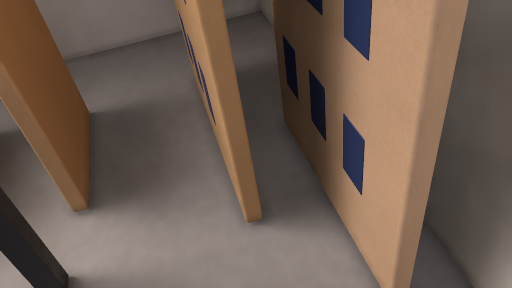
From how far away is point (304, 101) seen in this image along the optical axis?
120.9 centimetres

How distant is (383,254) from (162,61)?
4.639ft

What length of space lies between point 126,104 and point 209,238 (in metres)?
0.81

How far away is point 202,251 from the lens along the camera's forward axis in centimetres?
118.1

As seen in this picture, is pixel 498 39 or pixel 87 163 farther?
pixel 87 163

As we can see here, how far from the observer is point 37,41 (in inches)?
52.39

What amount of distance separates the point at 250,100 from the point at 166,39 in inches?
28.84

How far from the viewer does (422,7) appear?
54.7cm

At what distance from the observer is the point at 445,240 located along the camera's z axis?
3.521ft

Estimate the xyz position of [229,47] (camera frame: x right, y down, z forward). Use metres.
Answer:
(-0.053, -0.195, 0.867)

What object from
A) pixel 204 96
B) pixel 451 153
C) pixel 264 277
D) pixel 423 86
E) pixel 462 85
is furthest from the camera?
pixel 204 96

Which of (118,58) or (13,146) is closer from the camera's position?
(13,146)

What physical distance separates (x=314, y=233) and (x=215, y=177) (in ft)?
1.26

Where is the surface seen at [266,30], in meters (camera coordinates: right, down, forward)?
(0.051, -0.551, 2.089)

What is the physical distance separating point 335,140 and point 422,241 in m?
0.36

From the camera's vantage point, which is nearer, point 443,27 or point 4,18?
point 443,27

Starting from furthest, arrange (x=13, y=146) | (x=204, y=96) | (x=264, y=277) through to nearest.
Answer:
(x=13, y=146) > (x=204, y=96) > (x=264, y=277)

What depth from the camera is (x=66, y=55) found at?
211.5 cm

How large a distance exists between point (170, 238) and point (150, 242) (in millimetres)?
58

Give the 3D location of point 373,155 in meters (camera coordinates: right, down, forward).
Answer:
(0.229, 0.022, 0.840)

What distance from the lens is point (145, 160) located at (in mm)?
1493

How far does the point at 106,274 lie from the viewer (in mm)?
1166

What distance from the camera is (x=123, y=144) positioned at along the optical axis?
1.57 m
